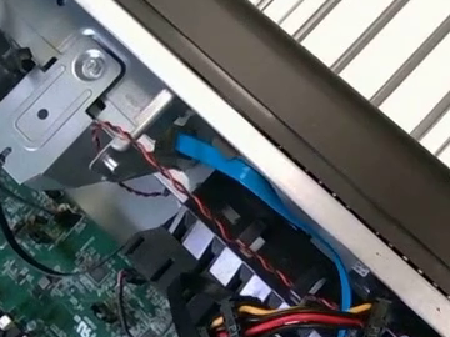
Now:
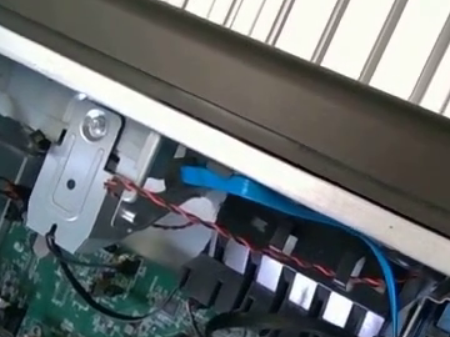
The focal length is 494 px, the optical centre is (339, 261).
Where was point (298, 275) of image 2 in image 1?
[255, 276]
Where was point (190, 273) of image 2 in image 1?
[142, 243]
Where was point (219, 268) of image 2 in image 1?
[174, 247]
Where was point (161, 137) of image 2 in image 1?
[174, 100]
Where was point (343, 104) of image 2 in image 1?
[366, 128]
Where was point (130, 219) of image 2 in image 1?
[111, 167]
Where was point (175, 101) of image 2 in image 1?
[202, 70]
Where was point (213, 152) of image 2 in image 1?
[226, 132]
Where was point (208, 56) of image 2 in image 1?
[249, 40]
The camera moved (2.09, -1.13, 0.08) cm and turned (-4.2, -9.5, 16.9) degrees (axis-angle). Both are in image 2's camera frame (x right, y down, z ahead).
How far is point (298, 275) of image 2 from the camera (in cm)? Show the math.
In image 1: (255, 276)
Lens distortion: small
Without the rotation = (255, 276) rotated by (4.2, 9.5, -16.9) degrees = (339, 252)
Shift in x = 339 − 298 = 41 px
Pixels from centre = 339 − 339 = 0 px
Depth = (focal length × move right − pixels from centre × move ahead) ÷ shift = (494 × 2.09 − 0 × 0.08) ÷ 41 = (1032.46 − 0) ÷ 41 = 1032.46 ÷ 41 = 25.2 cm
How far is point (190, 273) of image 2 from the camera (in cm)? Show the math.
In image 1: (142, 243)
Lens distortion: small
Without the rotation = (142, 243) rotated by (4.2, 9.5, -16.9) degrees = (228, 253)
Shift in x = 228 − 190 = 38 px
Pixels from centre = 228 − 339 = -111 px
Depth = (focal length × move right − pixels from centre × move ahead) ÷ shift = (494 × 2.09 − (-111) × 0.08) ÷ 38 = (1032.46 − (-8.88)) ÷ 38 = 1041.34 ÷ 38 = 27.4 cm
